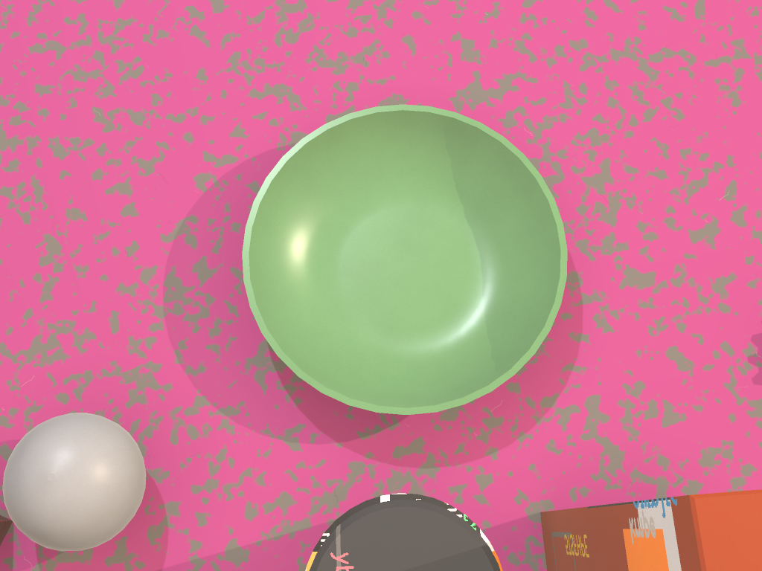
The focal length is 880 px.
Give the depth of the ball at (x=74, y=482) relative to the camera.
343 mm
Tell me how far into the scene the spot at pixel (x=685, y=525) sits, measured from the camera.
200 mm
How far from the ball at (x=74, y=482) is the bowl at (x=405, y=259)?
176 mm
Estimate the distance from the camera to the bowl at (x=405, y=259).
420 mm
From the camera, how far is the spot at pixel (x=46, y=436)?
353 mm
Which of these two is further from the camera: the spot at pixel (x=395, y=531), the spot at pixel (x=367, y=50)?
the spot at pixel (x=367, y=50)
